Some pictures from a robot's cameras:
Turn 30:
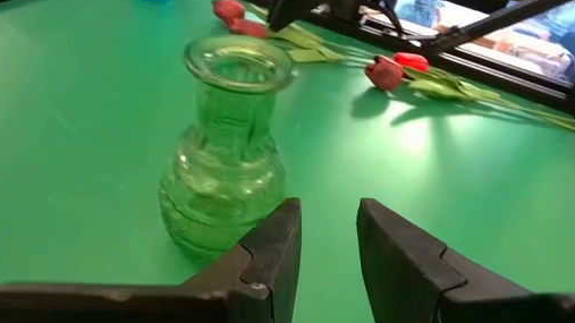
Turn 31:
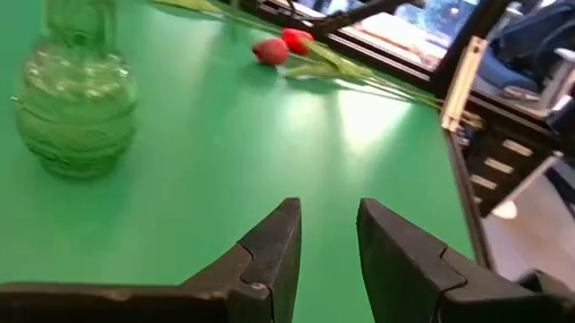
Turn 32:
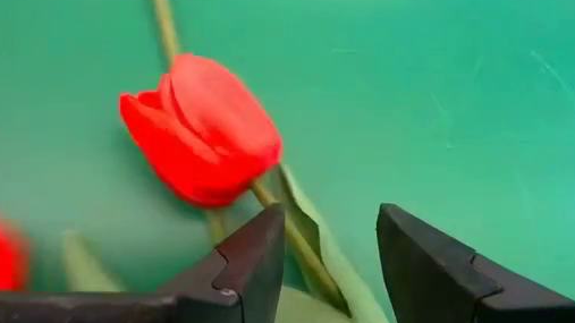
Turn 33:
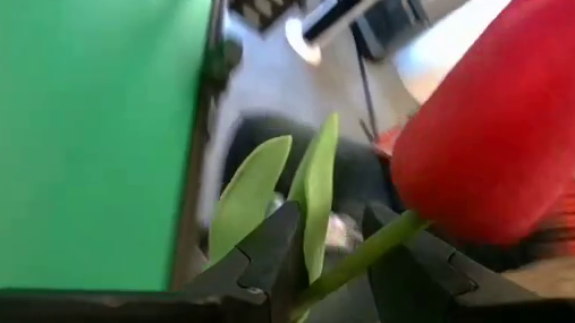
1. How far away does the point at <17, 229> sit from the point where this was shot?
27.3 cm
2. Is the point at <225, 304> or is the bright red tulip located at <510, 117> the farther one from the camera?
The bright red tulip located at <510, 117>
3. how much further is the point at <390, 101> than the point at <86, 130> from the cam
262.9 cm
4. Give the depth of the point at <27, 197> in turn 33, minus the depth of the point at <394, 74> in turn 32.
11.8 cm
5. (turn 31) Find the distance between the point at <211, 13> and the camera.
56.0 cm
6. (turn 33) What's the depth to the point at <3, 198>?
27.5 cm
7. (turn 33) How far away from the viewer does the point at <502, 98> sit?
6.5 cm
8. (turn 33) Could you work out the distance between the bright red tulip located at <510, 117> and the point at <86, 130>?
35.6 cm
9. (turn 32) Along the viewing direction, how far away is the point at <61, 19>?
12.5 cm
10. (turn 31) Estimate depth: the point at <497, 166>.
68.0 cm
